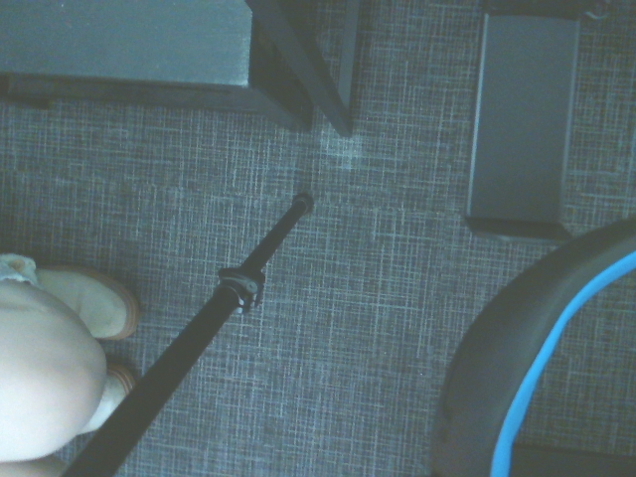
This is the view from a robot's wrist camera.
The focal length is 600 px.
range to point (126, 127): 70.7 centimeters
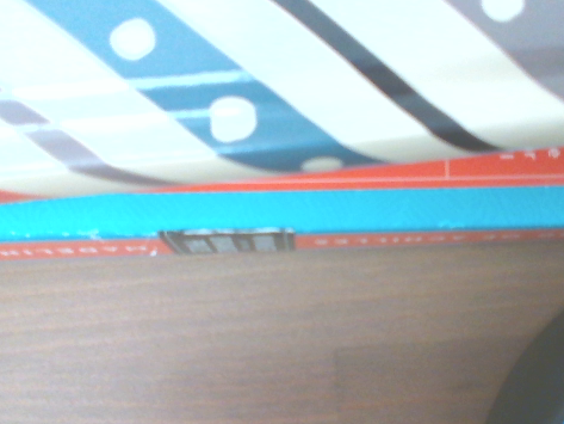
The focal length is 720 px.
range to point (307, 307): 14.5 centimeters
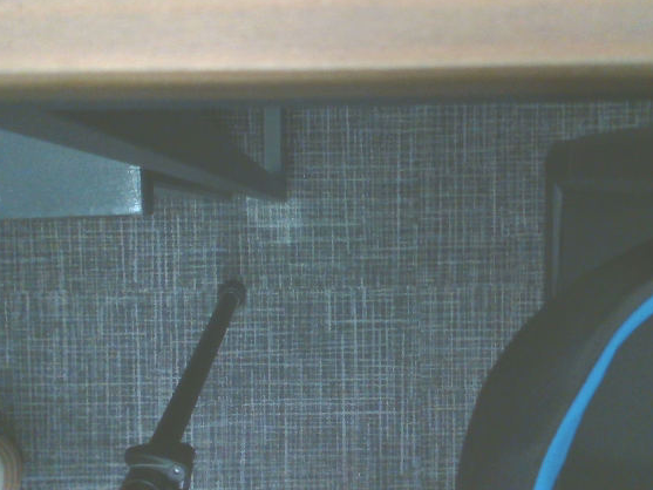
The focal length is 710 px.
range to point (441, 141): 50.4 centimeters
